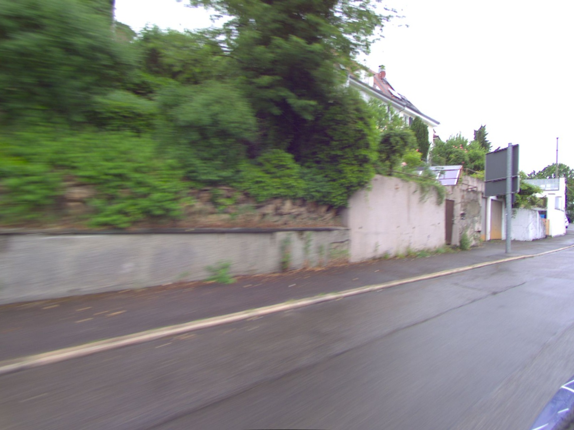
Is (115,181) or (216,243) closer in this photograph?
(115,181)

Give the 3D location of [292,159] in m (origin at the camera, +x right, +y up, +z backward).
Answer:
(0.13, 1.37, -9.07)

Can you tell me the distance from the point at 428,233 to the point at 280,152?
21.5 ft

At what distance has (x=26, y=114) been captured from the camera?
19.1 feet

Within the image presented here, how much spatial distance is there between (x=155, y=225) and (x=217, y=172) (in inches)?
67.4

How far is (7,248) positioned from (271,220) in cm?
507

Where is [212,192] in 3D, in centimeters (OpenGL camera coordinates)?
(-159, 47, -763)

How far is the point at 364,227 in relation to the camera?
35.4 ft

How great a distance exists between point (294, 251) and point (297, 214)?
1.16m

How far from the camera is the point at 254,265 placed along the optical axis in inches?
317

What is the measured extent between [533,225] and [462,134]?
60.6 ft

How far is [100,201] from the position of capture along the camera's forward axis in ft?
20.6

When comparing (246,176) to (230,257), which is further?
(246,176)

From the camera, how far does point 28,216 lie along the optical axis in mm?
5445

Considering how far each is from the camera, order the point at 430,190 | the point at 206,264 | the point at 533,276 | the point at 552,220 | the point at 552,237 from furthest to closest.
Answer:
1. the point at 552,220
2. the point at 552,237
3. the point at 430,190
4. the point at 533,276
5. the point at 206,264

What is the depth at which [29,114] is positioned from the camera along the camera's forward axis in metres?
5.83

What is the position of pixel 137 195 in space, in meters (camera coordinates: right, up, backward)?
(-2.75, 0.34, -6.53)

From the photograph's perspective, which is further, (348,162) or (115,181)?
(348,162)

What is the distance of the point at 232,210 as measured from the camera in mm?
8017

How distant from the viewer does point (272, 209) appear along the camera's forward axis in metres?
8.82

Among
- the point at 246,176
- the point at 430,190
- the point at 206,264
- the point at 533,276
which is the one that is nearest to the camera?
the point at 206,264

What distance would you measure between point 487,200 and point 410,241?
10155mm

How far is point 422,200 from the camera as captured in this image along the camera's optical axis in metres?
13.0
